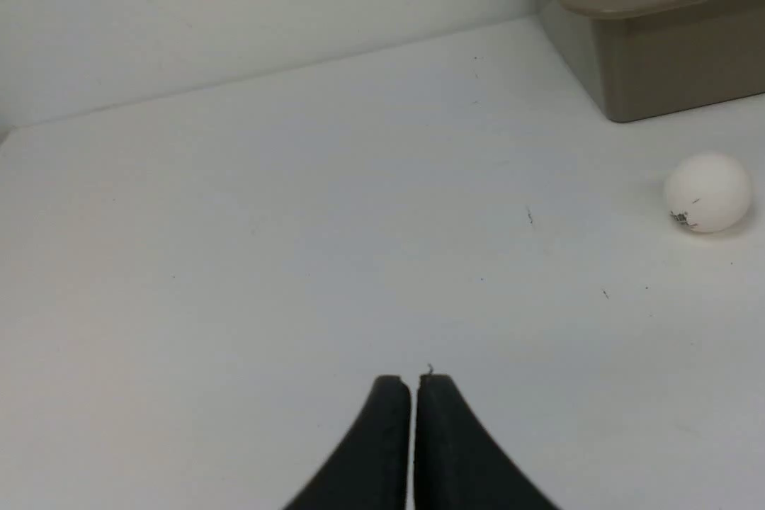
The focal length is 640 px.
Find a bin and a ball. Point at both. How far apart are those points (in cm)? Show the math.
Bin: at (708, 63), depth ≈ 36.8 cm
Ball: at (708, 193), depth ≈ 31.2 cm
Difference in the image plane ≈ 8.5 cm
Depth difference = 36.8 − 31.2 = 5.6 cm
Total distance = √(difference in the image plane² + depth difference²) = √(8.5² + 5.6²) = 10.2 cm
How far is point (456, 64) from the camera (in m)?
0.504
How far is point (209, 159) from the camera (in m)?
0.459
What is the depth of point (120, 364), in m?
0.322
